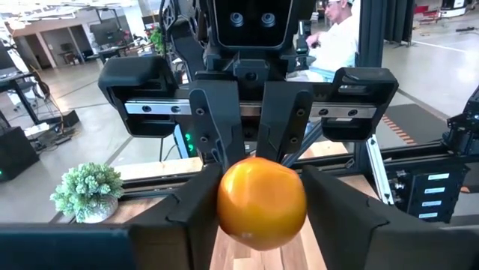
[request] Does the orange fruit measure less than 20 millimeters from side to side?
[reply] no
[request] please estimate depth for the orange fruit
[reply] 78 millimeters
